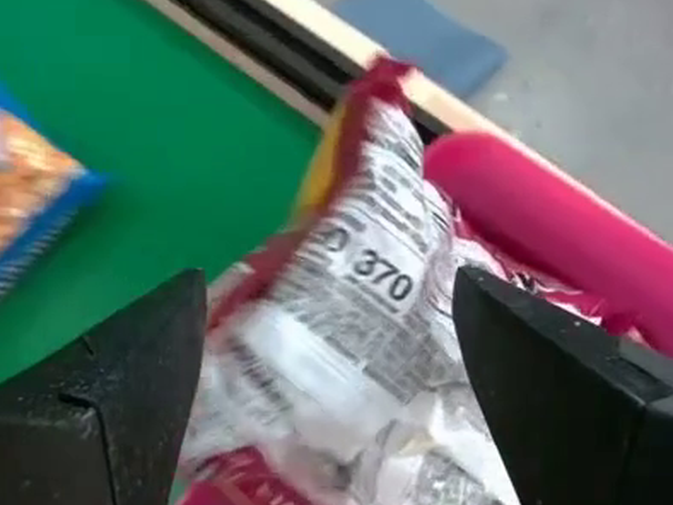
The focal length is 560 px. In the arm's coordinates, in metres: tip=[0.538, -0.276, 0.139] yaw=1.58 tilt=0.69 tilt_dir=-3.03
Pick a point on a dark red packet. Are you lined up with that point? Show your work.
Dark red packet: pixel (362, 309)
Going straight down, the gripper lands at: (343, 298)
Offset right in the image ≈ 0.004 m
Offset up in the image ≈ -0.002 m
Image right, in the arm's axes = (cos(yaw), sin(yaw)) = (cos(1.58), sin(1.58)) = (-0.009, 1.000)
Image up, in the arm's axes = (-sin(yaw), cos(yaw)) = (-1.000, -0.009)
Move = offset right × image right + offset up × image up = 0.004 × (-0.009, 1.000) + (-0.002) × (-1.000, -0.009) = (0.002, 0.004) m
Target = tip + move = (0.538, -0.276) + (0.002, 0.004) = (0.540, -0.272) m
Length of the move = √(0.002² + 0.004²) = 0.004 m
Lined up (within 0.02 m)? 0.004 < 0.02, so yes
